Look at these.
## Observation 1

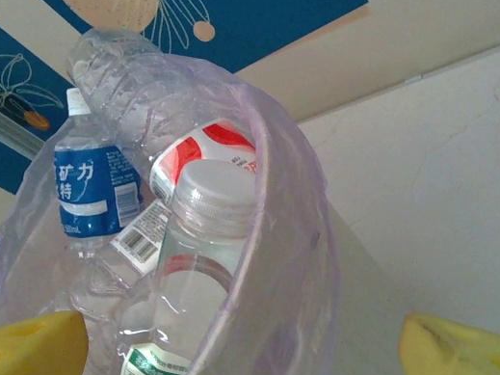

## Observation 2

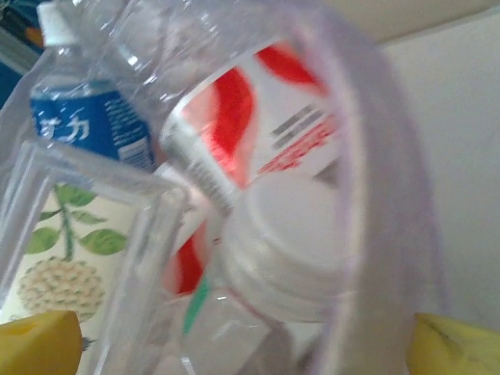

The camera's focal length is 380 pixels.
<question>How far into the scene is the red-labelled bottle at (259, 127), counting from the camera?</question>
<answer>124 mm</answer>
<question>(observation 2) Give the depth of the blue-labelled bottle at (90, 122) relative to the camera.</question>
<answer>199 mm</answer>
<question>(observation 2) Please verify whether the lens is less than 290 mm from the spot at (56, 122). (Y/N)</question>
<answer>Y</answer>
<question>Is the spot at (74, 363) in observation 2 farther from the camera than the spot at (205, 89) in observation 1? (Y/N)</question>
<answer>N</answer>
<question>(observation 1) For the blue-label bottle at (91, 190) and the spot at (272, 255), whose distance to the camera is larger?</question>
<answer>the blue-label bottle at (91, 190)</answer>
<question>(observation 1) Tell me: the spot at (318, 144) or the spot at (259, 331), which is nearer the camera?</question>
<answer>the spot at (259, 331)</answer>
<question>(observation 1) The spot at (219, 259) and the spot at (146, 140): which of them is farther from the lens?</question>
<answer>the spot at (146, 140)</answer>
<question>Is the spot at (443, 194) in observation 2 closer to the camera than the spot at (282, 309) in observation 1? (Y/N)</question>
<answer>N</answer>
